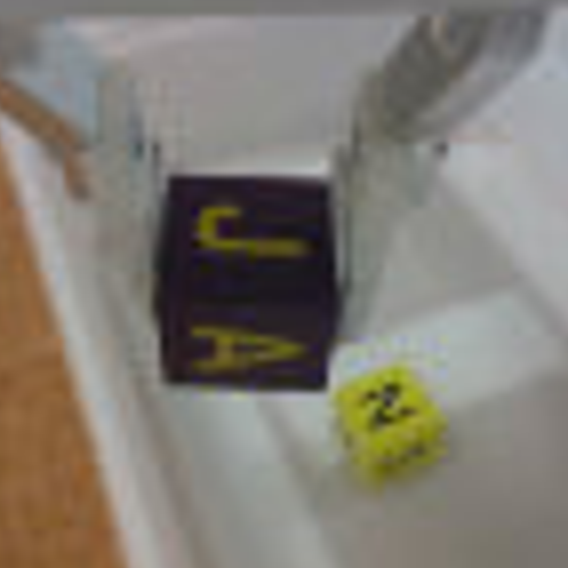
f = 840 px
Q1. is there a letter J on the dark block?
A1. Yes, in yellow.

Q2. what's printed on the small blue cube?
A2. The small cube is yellow, not blue, and has black characters on it.

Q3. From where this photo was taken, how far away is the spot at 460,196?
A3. about 47.1 cm

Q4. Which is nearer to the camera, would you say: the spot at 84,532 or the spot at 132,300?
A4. the spot at 84,532

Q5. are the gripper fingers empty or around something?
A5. The fingers are around a dark block.

